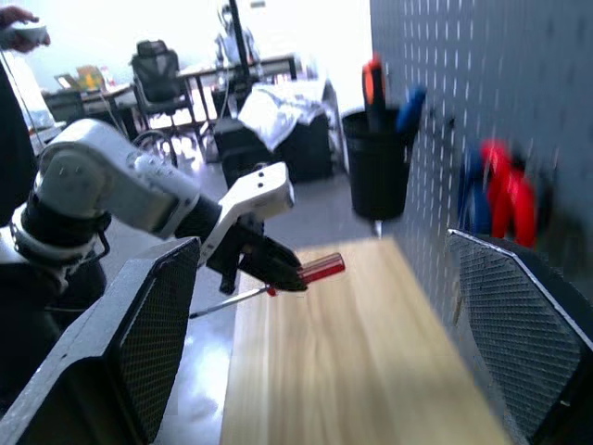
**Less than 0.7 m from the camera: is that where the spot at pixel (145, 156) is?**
yes

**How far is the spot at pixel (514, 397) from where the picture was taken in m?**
0.076 m

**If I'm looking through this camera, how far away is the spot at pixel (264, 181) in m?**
0.331 m

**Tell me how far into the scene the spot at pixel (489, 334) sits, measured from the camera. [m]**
0.085 m

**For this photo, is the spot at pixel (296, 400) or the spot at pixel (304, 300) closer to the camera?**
the spot at pixel (296, 400)

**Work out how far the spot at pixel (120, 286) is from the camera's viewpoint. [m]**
0.071 m

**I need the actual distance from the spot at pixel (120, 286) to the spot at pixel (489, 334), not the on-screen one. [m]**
0.083 m

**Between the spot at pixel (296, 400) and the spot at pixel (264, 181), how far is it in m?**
0.262 m

